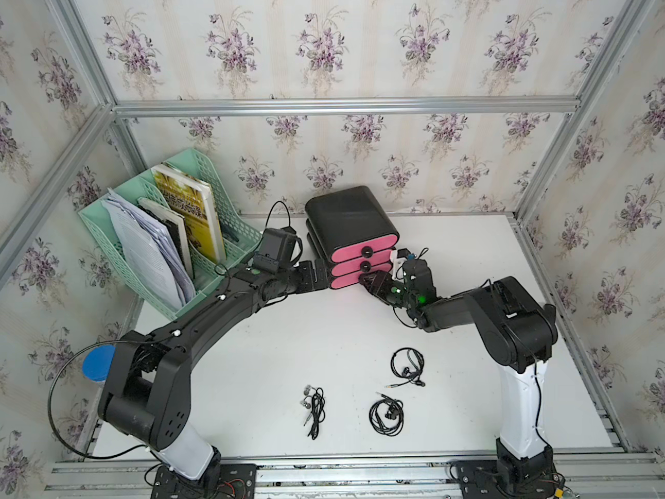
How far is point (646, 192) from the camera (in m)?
0.807
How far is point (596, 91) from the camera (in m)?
0.919
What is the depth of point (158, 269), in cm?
87.7
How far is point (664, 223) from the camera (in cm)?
77.0
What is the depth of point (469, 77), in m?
0.937
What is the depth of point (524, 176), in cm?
116.8
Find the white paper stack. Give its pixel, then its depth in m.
(142, 240), 0.851 m
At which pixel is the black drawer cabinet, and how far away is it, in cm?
(336, 218), 99.8 cm
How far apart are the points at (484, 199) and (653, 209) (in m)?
0.491
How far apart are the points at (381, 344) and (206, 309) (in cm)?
52.5
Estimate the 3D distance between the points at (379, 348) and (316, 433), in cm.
25.1
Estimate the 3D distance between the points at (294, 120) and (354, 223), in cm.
32.7
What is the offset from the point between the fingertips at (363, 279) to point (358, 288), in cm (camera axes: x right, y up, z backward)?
-1.3, -2.7, -1.2
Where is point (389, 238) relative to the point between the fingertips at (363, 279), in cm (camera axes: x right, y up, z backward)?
5.9, 10.9, 7.7
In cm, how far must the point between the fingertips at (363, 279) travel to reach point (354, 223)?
15.8
